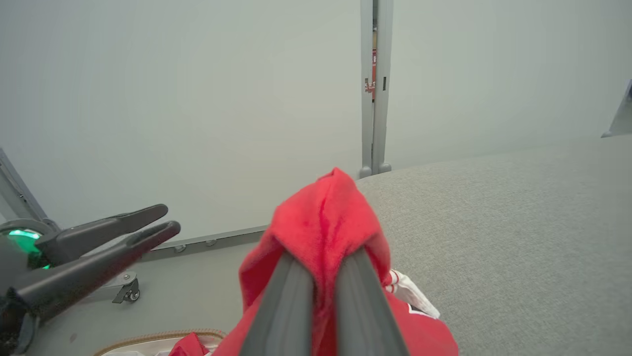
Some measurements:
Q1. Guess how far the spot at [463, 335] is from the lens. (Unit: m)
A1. 0.209 m.

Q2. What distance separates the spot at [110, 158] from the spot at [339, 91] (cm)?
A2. 63.4 cm.

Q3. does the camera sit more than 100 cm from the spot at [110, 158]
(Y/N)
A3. N.

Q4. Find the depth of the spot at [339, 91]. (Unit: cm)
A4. 64.9 cm.

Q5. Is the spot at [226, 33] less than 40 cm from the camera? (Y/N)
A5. N.

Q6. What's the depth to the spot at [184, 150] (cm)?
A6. 64.9 cm.

